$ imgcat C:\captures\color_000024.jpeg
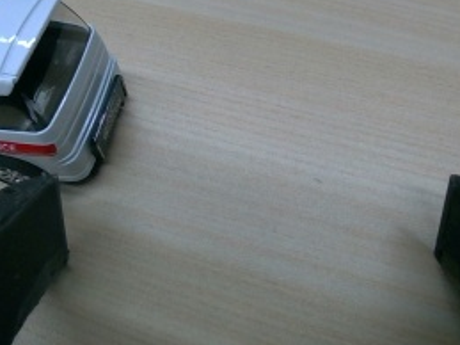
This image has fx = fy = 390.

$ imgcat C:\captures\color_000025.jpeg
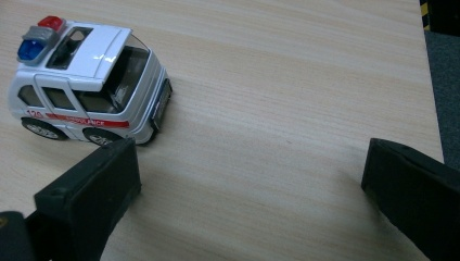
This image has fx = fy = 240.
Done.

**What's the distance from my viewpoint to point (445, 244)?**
58 millimetres

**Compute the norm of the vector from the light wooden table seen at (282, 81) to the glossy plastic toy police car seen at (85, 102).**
89 millimetres

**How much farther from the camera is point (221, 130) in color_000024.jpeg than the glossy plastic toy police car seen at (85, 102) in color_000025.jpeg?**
32 millimetres

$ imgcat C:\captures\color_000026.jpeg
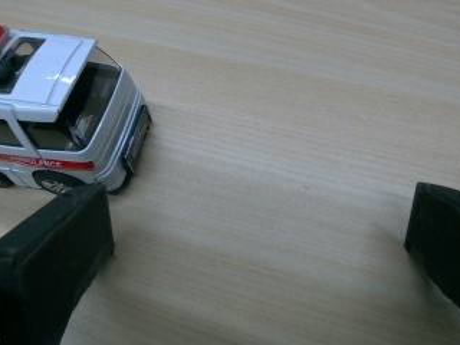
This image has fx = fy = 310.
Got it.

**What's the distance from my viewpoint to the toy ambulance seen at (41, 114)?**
76 millimetres

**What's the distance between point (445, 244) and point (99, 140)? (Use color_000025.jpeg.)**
117 millimetres

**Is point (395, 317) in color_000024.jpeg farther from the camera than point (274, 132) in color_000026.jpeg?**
No

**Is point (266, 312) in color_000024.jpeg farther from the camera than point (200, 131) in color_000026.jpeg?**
No

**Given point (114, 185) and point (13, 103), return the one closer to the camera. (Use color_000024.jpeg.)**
Point (13, 103)

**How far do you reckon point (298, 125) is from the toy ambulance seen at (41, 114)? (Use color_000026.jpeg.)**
84 millimetres

